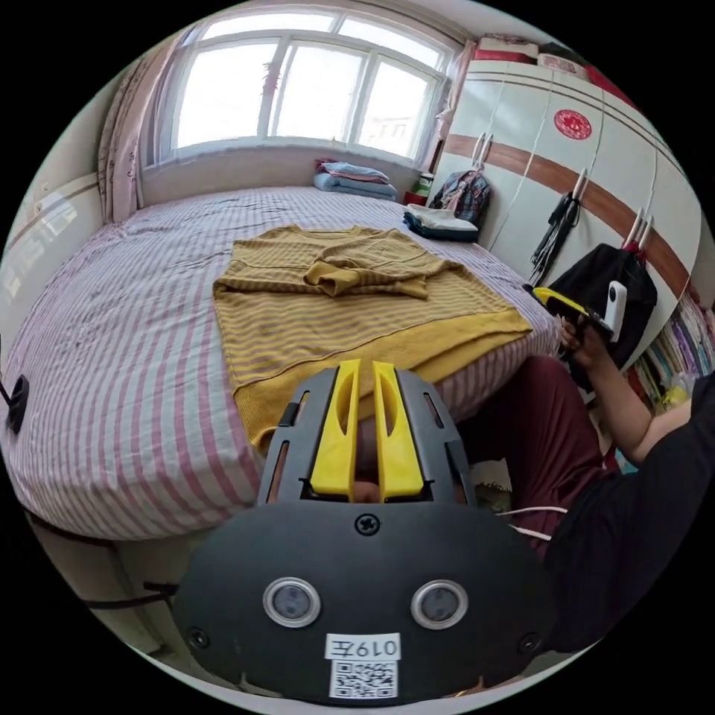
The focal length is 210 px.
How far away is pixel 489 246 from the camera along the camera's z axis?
4.647 ft

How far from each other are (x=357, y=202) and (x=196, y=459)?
1432mm

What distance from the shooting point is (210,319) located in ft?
1.044

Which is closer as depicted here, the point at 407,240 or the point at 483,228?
the point at 407,240

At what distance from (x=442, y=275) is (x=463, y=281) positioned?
0.072 meters

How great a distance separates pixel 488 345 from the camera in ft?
1.234

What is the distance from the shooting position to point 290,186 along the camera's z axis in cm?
134.8

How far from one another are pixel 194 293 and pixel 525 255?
1.921m

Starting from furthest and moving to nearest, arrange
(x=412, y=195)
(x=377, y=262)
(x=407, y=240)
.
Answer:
(x=412, y=195) → (x=407, y=240) → (x=377, y=262)

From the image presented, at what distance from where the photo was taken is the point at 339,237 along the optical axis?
620 millimetres

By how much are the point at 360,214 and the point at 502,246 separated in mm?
1241

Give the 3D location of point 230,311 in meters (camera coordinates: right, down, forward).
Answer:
(-0.228, -0.088, 0.324)

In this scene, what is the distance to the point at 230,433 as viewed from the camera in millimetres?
209

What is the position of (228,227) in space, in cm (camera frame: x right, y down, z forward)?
(-50.6, -51.4, 61.4)

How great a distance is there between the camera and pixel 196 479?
17.2cm

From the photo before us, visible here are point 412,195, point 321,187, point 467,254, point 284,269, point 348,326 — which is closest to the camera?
point 348,326

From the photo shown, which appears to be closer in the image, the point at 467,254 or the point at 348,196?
the point at 467,254

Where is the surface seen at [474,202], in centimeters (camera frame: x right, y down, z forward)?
(91.6, -127.0, 124.8)

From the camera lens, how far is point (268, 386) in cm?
24.1

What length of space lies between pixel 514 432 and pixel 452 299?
1.310 ft

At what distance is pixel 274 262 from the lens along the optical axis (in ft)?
1.451

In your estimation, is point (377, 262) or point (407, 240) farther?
point (407, 240)

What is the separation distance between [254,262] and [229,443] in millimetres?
419
